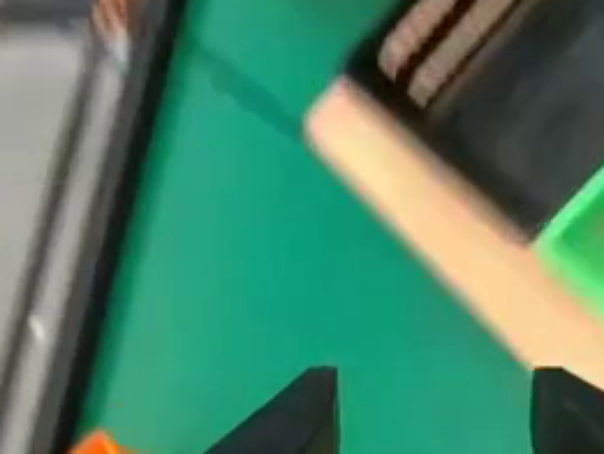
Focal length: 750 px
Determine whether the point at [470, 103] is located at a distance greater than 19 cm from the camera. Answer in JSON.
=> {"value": true}
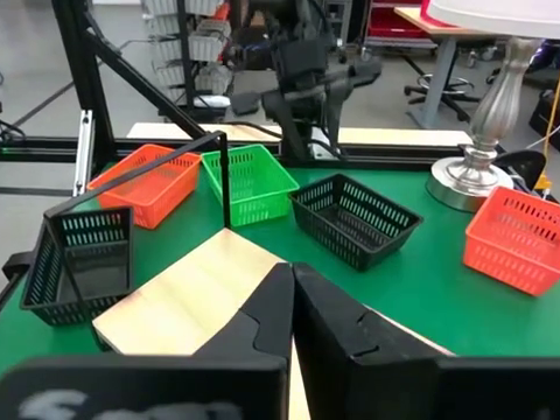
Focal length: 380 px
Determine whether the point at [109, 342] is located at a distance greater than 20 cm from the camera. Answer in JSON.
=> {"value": true}
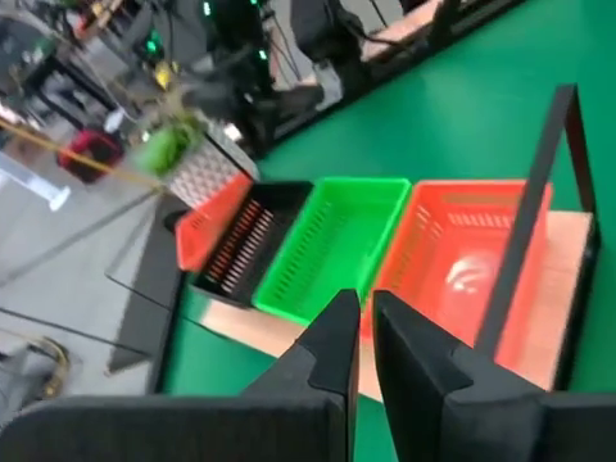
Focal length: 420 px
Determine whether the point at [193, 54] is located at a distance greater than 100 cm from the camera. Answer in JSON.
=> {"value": false}
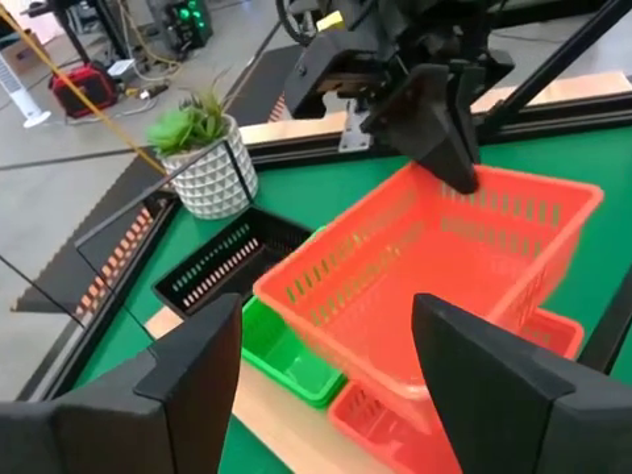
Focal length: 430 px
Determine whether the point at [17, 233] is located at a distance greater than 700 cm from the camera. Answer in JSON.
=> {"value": false}
